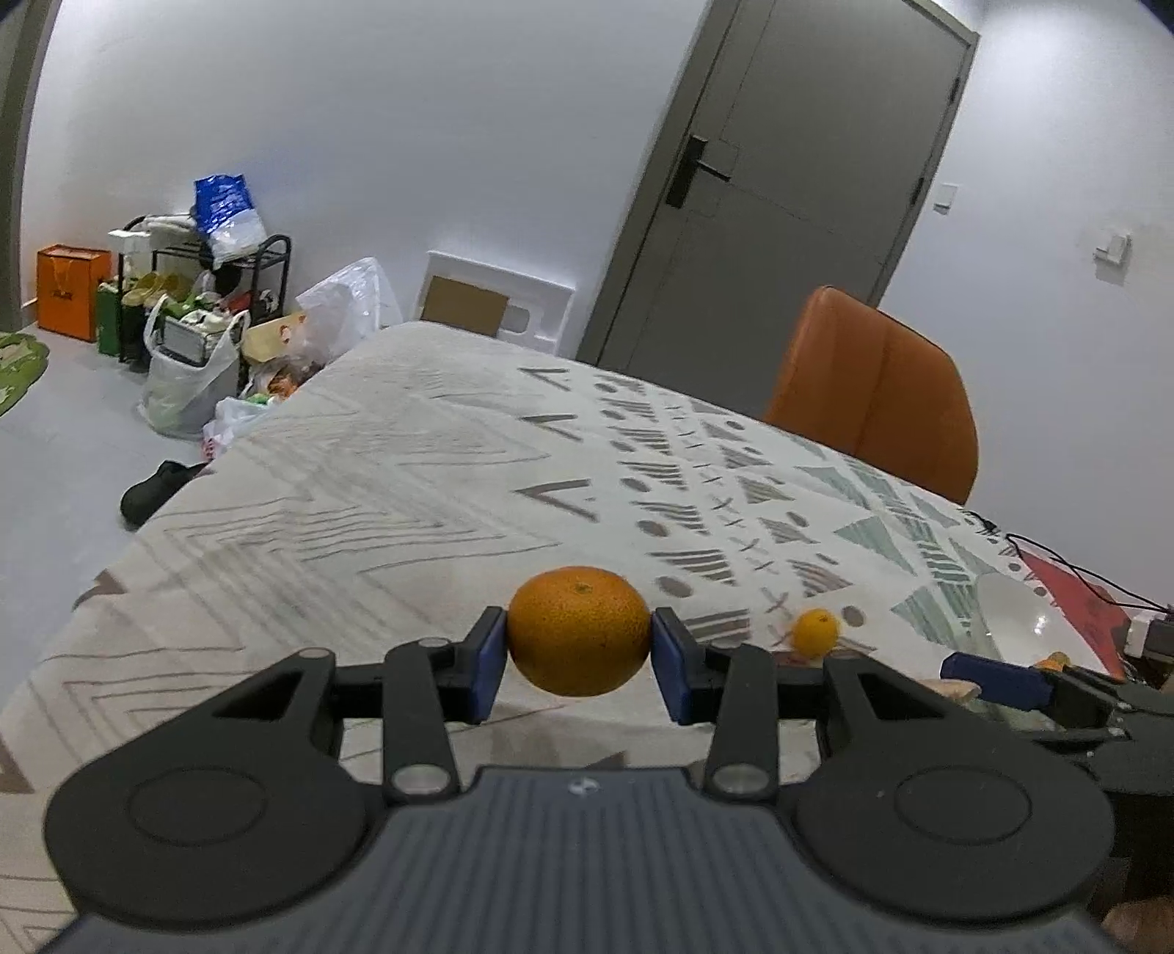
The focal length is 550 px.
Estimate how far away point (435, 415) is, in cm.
33.2
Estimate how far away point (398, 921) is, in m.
0.037
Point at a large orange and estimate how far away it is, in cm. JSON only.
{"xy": [577, 624], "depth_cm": 13.3}
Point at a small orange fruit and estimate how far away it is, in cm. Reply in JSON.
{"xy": [817, 630], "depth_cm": 25.0}
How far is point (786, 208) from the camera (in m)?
1.465
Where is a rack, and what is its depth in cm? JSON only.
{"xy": [275, 249], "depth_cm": 144.3}
